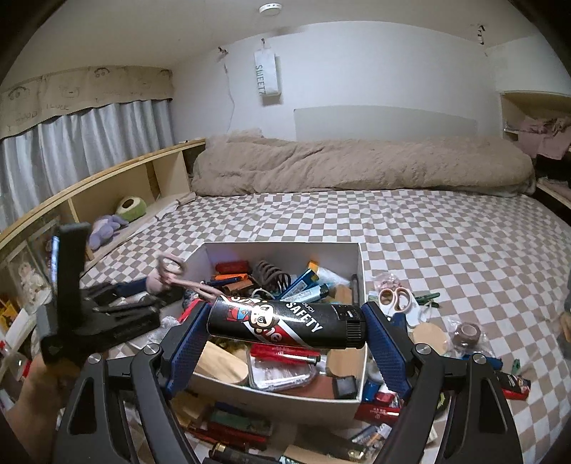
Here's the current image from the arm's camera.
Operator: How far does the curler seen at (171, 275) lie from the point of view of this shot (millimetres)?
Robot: 217 millimeters.
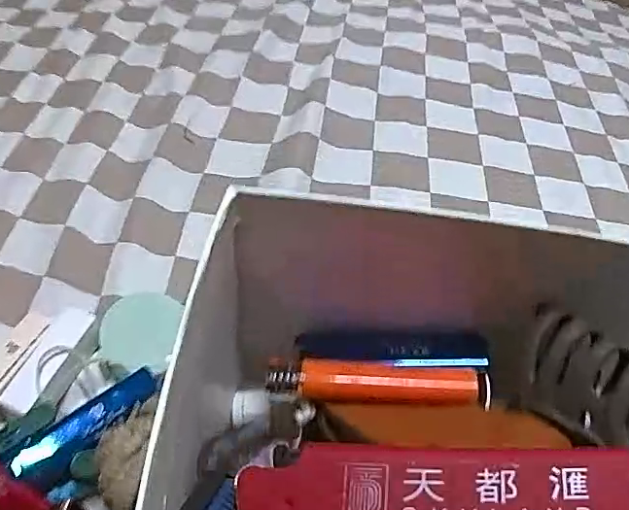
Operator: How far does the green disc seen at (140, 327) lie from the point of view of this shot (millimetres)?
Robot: 295 millimeters.
